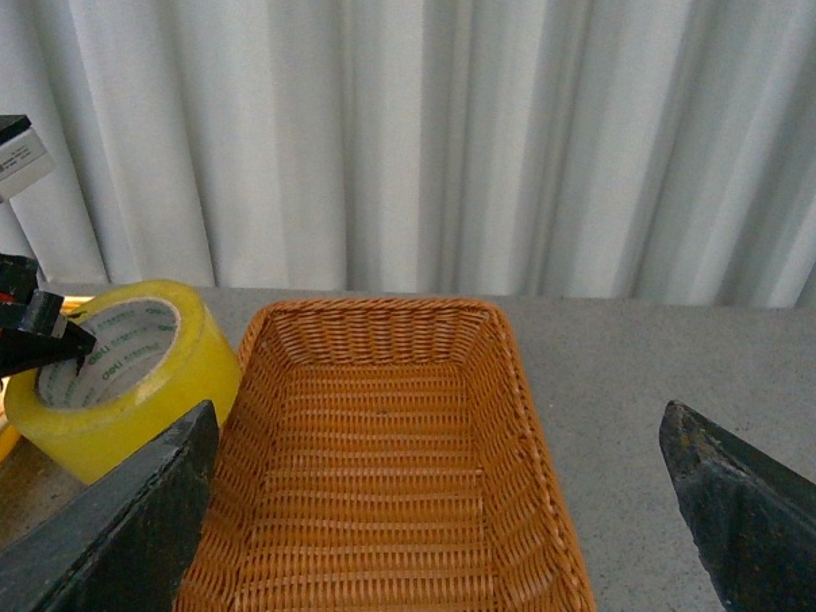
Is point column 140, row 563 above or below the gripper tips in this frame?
below
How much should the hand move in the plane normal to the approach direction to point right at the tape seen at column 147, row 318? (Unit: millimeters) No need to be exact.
left: 158 and down: 113
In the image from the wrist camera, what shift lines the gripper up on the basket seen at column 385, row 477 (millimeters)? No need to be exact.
left: 8 and down: 265
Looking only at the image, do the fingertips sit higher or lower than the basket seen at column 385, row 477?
higher
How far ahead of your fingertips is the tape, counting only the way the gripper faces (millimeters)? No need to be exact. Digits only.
209
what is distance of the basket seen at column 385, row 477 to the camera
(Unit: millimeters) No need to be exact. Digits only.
420
